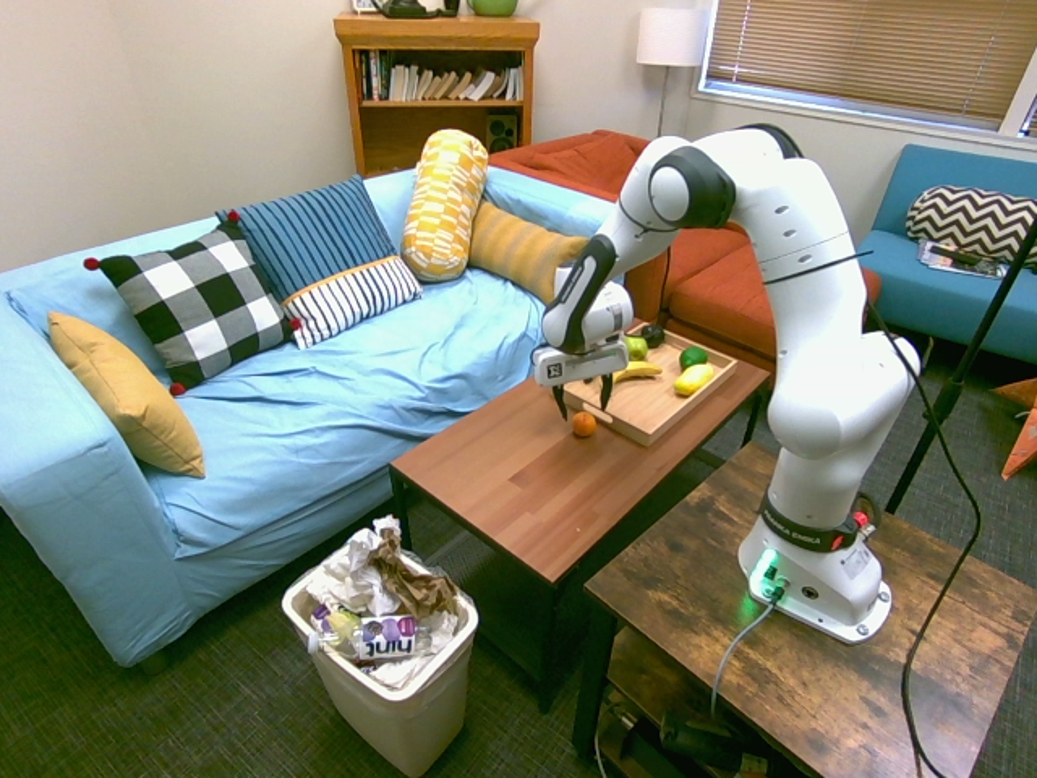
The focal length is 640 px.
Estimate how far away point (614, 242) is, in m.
1.00
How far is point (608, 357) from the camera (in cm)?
133.7
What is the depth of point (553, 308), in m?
1.14
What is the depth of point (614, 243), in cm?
100.4
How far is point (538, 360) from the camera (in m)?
1.31
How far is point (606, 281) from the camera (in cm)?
104.3
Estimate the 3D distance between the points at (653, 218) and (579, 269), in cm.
15.7
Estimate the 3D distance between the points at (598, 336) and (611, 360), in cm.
19.0
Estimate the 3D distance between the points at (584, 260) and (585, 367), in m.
0.34
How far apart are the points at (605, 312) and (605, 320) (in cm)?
1.4
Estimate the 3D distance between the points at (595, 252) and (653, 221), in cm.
10.6
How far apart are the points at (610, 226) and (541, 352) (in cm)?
36.3
